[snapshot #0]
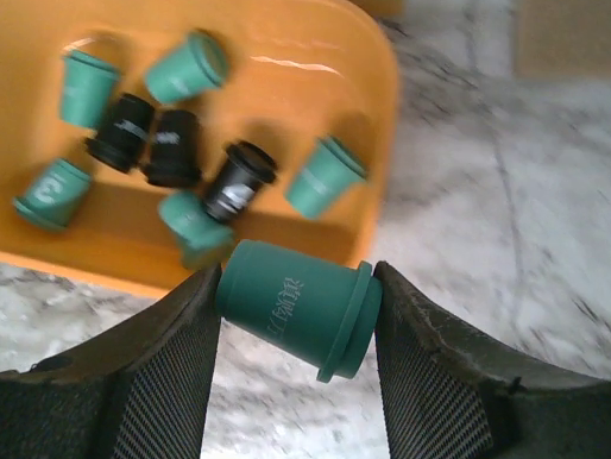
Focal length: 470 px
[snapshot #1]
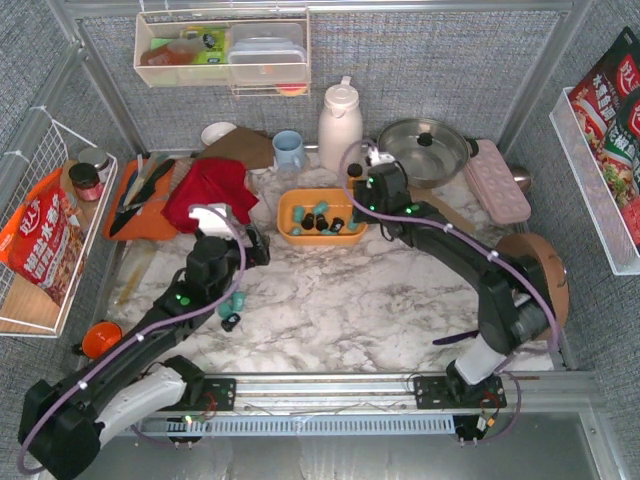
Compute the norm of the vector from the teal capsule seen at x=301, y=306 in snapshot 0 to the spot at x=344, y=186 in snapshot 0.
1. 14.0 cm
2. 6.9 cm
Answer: 1. 14.0 cm
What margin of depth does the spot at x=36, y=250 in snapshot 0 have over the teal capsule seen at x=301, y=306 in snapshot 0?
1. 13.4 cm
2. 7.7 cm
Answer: 1. 13.4 cm
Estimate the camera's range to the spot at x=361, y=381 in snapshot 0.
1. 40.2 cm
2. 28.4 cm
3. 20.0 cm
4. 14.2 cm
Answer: 2. 28.4 cm
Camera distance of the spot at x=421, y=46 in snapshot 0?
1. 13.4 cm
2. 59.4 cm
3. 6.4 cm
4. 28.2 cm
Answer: 4. 28.2 cm
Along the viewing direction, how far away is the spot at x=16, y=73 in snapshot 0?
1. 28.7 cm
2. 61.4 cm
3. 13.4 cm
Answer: 1. 28.7 cm
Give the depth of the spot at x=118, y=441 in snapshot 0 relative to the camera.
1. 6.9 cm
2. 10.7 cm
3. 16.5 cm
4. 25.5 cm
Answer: 1. 6.9 cm
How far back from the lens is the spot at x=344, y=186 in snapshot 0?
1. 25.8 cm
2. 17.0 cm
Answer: 1. 25.8 cm
